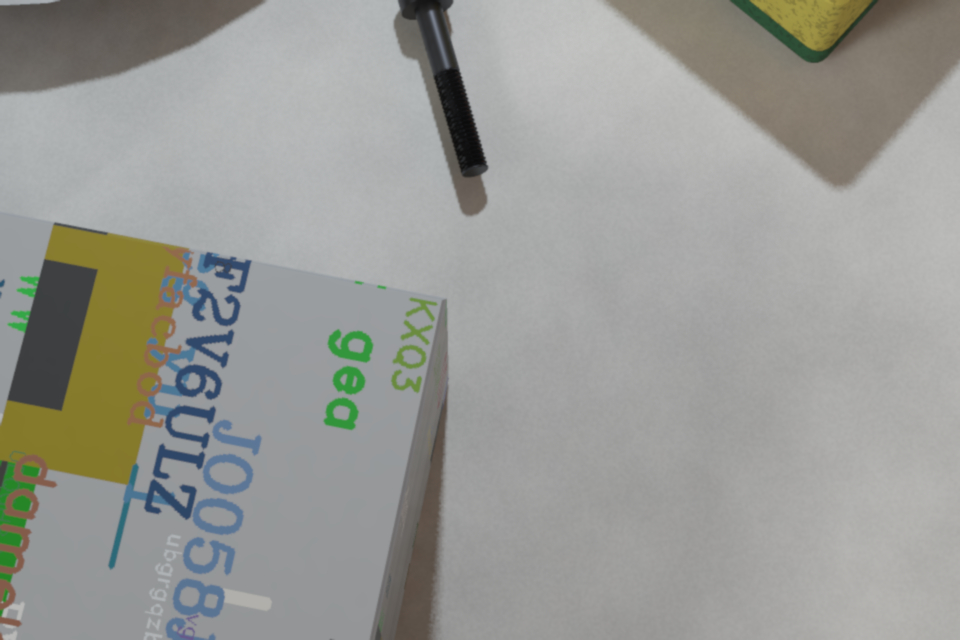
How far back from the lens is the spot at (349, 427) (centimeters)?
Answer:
39.1
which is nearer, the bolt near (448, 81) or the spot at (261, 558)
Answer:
spot at (261, 558)
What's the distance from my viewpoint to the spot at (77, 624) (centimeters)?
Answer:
38.1
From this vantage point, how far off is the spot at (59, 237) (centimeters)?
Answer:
39.9
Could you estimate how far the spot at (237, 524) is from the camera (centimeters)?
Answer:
38.6
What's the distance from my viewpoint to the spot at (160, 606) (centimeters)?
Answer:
38.2
